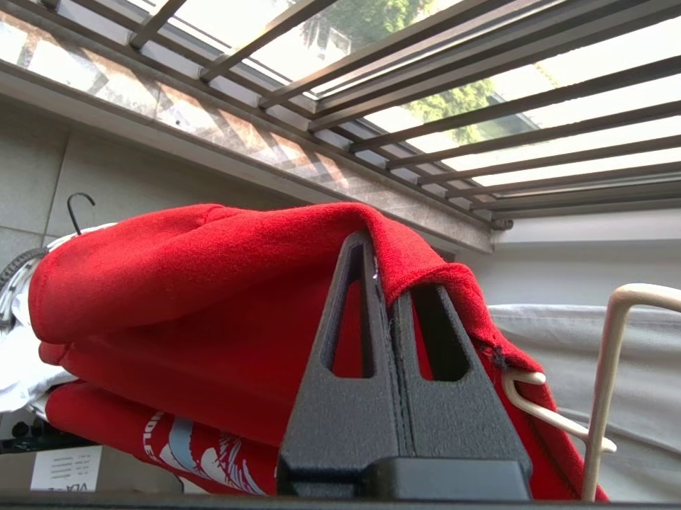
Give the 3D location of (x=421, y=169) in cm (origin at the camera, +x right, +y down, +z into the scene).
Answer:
(21.8, -22.9, 124.4)

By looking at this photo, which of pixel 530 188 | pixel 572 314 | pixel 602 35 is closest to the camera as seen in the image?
pixel 602 35

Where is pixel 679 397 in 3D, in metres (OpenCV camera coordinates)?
(0.546, 0.231, 0.734)

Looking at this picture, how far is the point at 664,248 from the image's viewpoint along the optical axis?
49.07 inches

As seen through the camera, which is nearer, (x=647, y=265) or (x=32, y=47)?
(x=32, y=47)

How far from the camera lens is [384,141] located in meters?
1.075

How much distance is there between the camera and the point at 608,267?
4.431 feet

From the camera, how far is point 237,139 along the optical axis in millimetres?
1000

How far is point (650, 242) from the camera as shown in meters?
1.271

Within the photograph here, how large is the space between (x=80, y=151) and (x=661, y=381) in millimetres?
1247

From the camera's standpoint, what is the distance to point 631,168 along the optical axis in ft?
3.565

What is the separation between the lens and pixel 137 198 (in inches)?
44.74

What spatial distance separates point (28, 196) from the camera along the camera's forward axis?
98.5 cm

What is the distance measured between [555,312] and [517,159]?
401mm

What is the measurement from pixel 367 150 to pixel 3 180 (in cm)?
81.4

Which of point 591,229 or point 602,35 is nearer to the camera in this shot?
point 602,35

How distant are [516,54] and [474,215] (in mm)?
869

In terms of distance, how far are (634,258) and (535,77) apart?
0.787 meters

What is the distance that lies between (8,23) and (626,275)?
1524 mm

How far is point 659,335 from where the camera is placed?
0.766 m

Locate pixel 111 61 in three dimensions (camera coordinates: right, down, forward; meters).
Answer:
(-0.410, -0.346, 0.822)

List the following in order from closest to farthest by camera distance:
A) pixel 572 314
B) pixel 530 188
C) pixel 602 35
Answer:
pixel 602 35, pixel 572 314, pixel 530 188

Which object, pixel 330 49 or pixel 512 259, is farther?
pixel 512 259
